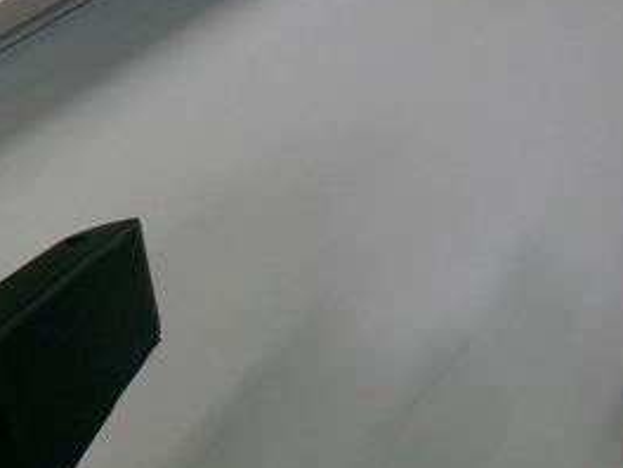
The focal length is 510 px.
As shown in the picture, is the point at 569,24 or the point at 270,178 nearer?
the point at 270,178

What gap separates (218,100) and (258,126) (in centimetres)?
1.9

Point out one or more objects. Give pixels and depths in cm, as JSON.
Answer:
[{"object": "mat", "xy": [362, 206], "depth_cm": 15.1}]

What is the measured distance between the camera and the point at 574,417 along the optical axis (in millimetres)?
114

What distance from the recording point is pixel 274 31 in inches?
7.68

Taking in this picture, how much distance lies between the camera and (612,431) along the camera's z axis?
0.112 m

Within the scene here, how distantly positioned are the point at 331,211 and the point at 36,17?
13.9 centimetres

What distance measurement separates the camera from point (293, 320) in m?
0.136

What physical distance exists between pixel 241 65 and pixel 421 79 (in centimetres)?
6.4

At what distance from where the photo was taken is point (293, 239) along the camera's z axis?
0.487ft

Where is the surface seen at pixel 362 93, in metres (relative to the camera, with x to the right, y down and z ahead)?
(0.018, -0.048, 0.175)

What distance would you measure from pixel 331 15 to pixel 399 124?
0.060 metres

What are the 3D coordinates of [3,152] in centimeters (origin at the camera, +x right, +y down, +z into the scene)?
(-9.9, -2.6, 17.8)

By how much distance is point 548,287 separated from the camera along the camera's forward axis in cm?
13.2

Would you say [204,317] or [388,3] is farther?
[388,3]

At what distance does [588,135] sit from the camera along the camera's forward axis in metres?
0.156

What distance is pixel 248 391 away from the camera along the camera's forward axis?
128mm

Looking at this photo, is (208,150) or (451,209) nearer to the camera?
(451,209)
